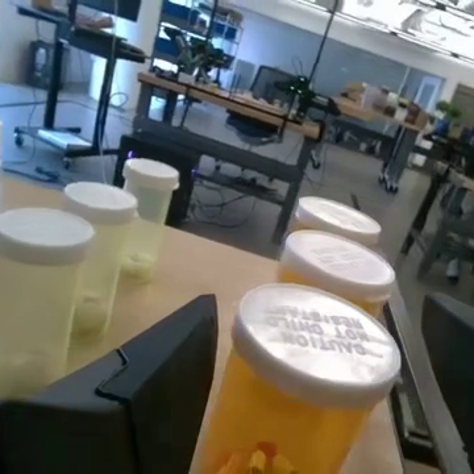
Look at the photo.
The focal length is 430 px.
Relative to where the gripper currently aims, the orange medicine bottle at pixel (314, 360) lies 0.4 cm to the left and 0.2 cm down.
Seen from the wrist camera, the cap at pixel (328, 258) is offset from the fingertips by 0.5 cm to the right.
The axial distance from the jaws to the cap at pixel (328, 258) is 5.5 cm.
